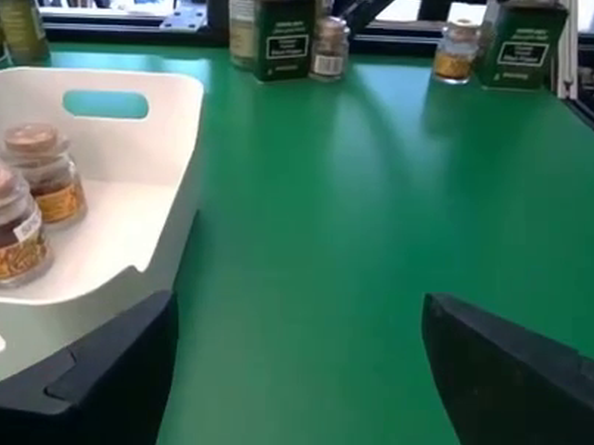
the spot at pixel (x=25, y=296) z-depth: 23.9 cm.
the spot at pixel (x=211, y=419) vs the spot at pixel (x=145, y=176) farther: The spot at pixel (x=145, y=176).
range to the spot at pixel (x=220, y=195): 33.4 cm.
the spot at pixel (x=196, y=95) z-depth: 28.2 cm.
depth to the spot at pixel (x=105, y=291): 14.7 cm.
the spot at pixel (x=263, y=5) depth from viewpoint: 46.0 cm.
